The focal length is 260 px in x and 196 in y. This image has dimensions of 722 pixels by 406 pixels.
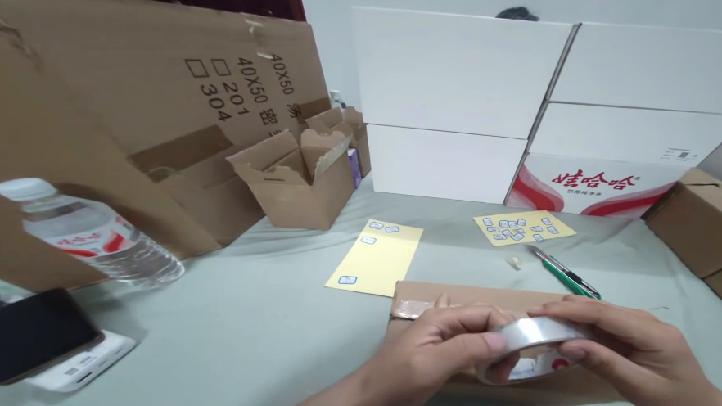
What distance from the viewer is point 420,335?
5.81 inches

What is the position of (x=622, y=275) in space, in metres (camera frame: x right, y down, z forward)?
(0.486, 0.179, 0.362)

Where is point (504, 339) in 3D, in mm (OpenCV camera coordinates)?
(80, 104, 125)

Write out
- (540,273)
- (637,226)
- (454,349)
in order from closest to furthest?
(454,349) → (540,273) → (637,226)

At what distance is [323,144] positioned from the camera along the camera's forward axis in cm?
66.0

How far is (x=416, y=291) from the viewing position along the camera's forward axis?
9.88 inches

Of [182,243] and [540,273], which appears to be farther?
[182,243]

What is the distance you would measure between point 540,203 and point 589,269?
0.24 meters

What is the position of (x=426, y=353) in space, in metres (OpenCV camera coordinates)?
(0.033, 0.104, 0.122)

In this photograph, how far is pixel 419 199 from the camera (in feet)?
2.21

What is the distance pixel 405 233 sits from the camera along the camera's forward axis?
533 millimetres

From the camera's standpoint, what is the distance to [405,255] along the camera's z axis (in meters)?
0.48

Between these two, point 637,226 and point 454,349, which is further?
point 637,226

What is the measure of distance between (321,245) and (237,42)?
0.47 metres

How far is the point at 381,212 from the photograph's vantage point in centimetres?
61.4

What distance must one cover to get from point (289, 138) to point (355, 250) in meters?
0.36

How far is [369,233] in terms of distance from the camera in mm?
541

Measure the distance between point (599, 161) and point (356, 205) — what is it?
0.56m

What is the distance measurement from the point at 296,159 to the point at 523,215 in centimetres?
57.2

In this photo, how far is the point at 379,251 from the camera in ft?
1.64

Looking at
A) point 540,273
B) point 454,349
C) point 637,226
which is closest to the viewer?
point 454,349

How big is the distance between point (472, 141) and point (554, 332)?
1.07m

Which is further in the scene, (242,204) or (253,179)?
(242,204)
